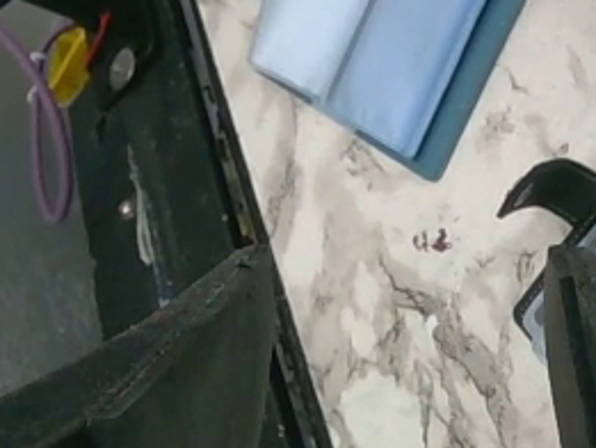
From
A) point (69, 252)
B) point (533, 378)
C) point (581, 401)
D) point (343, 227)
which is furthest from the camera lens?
point (69, 252)

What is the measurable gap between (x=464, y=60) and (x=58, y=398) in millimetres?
307

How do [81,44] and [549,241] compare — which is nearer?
[549,241]

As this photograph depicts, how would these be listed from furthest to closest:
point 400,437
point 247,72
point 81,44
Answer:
point 81,44
point 247,72
point 400,437

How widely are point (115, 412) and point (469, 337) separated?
0.909ft

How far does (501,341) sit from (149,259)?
0.265m

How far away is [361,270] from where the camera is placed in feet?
1.333

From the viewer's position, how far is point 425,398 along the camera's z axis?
0.362m

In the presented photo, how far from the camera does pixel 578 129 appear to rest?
327 millimetres

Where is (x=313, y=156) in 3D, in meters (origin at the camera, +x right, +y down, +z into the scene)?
(0.009, -0.034, 0.450)

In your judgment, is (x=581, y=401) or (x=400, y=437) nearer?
(x=581, y=401)

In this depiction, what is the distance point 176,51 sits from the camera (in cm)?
57.4

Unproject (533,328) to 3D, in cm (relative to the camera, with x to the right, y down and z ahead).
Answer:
(8.4, 3.7, 31.5)

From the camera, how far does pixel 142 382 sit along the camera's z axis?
95 mm

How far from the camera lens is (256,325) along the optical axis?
0.138m

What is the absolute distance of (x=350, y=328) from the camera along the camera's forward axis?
1.326 feet

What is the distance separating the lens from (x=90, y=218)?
0.614m

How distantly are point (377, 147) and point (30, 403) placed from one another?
12.76 inches

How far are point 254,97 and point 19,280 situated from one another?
270 mm

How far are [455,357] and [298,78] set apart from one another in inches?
6.80

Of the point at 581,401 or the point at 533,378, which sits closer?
the point at 581,401

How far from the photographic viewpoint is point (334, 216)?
42.8 centimetres

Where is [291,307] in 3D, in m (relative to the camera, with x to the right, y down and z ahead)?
(-0.002, 0.039, 0.440)
